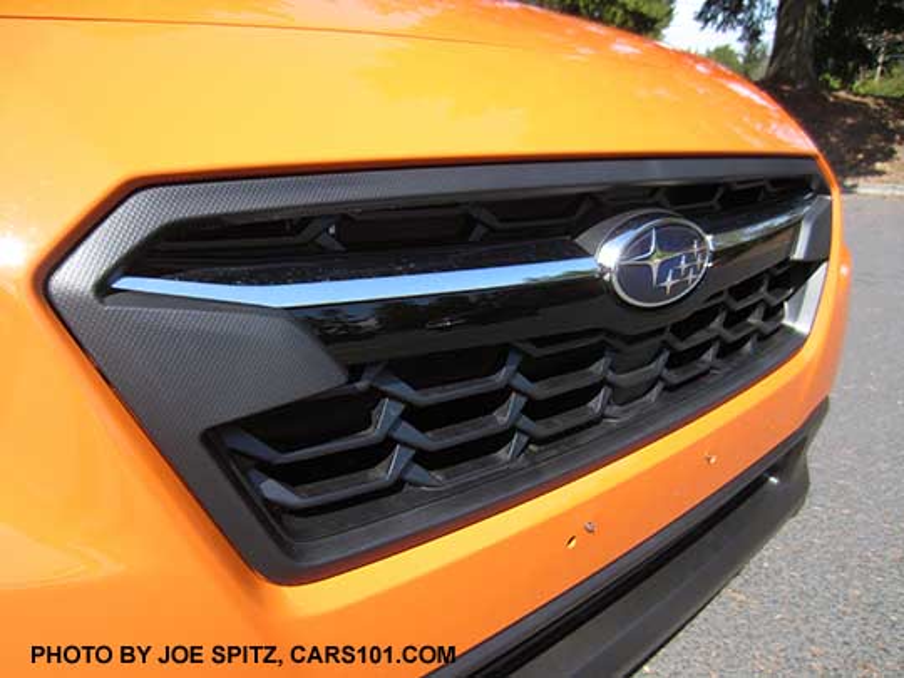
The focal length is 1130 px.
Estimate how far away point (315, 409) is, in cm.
78.2
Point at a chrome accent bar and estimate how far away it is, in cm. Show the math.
Pixel: (427, 282)
Endpoints: (116, 287), (799, 221)
Size in pixels = √((799 − 116)² + (287 − 221)²) = 686 px
Real size ≈ 48.0 cm
Distance = focal length × real size / size in pixels = 1130 × 48.0 / 686 = 79.1 cm
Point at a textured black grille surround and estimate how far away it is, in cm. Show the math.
Pixel: (270, 347)
Endpoints: (109, 374), (819, 260)
Size in pixels = √((819 − 109)² + (374 − 260)²) = 719 px
Real size ≈ 46.4 cm
Distance = focal length × real size / size in pixels = 1130 × 46.4 / 719 = 72.9 cm
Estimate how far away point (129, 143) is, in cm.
70.9
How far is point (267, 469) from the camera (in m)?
0.772
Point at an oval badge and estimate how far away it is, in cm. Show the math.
Pixel: (655, 261)
Endpoints: (603, 273), (710, 248)
Size in pixels = √((710 − 603)² + (273 − 248)²) = 110 px
Real size ≈ 8.9 cm
Distance = focal length × real size / size in pixels = 1130 × 8.9 / 110 = 91.4 cm
